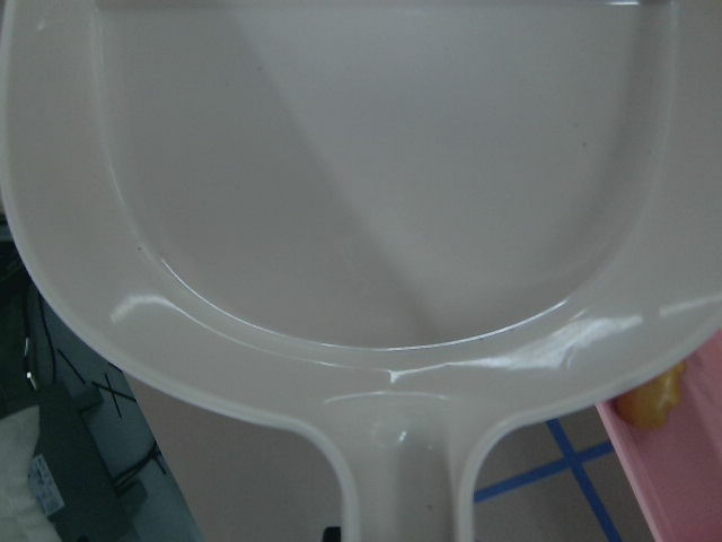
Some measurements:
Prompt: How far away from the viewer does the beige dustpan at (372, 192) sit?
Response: 18.1cm

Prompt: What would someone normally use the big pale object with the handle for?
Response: It looks like a dustpan, which is used to collect swept-up dirt and debris.

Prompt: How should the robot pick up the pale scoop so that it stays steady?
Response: Grip it firmly by its narrow handle and keep the pan level so it doesn't tip.

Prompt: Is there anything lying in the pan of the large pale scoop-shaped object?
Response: No, it looks empty apart from a few tiny specks.

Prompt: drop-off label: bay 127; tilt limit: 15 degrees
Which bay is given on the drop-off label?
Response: Bay 127

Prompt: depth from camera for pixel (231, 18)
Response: 18.4cm

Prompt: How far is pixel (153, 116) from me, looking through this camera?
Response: 18.3cm

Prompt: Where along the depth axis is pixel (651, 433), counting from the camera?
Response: 42.4cm

